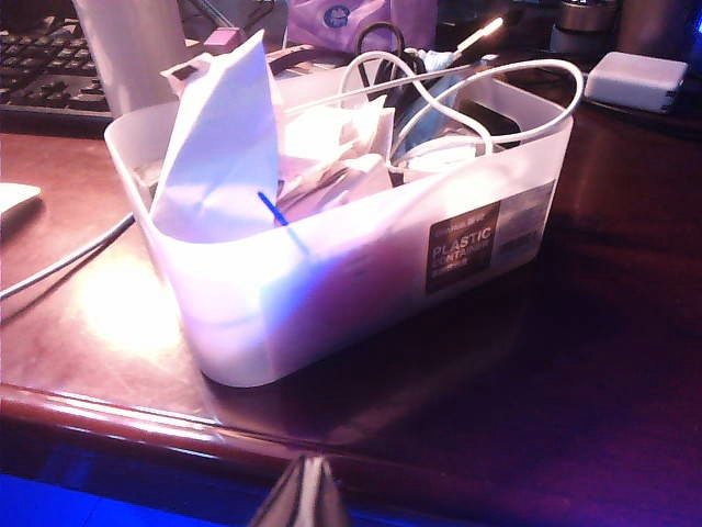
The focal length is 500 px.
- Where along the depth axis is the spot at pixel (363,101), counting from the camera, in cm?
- ~32.6 cm
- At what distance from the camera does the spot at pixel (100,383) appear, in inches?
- ~9.5 in
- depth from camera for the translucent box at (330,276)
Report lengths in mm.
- ~218 mm
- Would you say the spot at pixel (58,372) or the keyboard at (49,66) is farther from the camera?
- the keyboard at (49,66)
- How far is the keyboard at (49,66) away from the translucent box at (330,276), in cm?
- ~45.9 cm
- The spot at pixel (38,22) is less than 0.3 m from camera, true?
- no
